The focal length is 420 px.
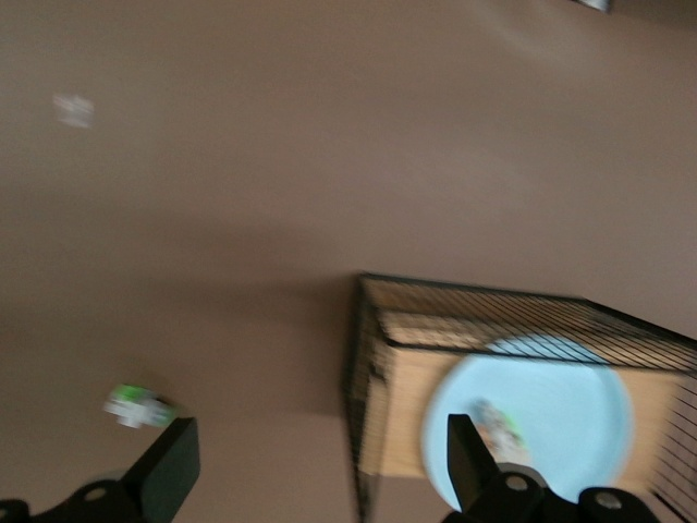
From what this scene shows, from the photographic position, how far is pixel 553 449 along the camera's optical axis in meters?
0.387

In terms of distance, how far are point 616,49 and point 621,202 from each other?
17.6 cm

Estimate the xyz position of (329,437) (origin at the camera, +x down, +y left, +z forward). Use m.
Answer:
(0.224, 0.029, 0.550)

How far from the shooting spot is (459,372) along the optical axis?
365 mm

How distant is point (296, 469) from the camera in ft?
1.824

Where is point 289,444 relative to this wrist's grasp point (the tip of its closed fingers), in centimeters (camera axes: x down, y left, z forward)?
(17.0, 7.2, 38.4)

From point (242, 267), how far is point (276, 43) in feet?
0.834

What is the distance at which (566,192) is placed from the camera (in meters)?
0.510

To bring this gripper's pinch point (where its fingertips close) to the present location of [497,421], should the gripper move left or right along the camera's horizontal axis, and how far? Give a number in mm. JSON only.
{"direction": "right", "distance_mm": 141}

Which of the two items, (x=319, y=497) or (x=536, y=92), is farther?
(x=319, y=497)

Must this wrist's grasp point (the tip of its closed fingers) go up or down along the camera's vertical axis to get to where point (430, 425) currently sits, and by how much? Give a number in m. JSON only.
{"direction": "down", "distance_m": 0.080}

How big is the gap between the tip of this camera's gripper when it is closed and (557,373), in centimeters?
28.6

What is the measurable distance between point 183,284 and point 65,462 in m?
0.284

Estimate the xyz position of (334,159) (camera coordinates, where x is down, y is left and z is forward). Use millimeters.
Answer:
(-123, 20, 486)

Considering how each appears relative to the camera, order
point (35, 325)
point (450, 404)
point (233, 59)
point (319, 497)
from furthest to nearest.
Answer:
point (319, 497) > point (35, 325) > point (233, 59) > point (450, 404)

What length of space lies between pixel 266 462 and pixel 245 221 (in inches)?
12.42

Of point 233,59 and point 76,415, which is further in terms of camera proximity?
point 76,415

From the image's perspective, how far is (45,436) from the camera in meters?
0.527

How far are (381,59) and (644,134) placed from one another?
0.328 metres

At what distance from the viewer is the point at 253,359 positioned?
0.525 meters

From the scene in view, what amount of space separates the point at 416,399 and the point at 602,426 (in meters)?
0.176

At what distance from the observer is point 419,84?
1.564 ft

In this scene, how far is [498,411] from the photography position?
0.379 metres

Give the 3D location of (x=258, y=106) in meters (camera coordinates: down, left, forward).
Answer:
(-0.179, 0.104, 0.471)

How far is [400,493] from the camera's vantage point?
0.571 metres

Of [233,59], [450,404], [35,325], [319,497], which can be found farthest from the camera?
[319,497]

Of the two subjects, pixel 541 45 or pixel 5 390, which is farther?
pixel 5 390
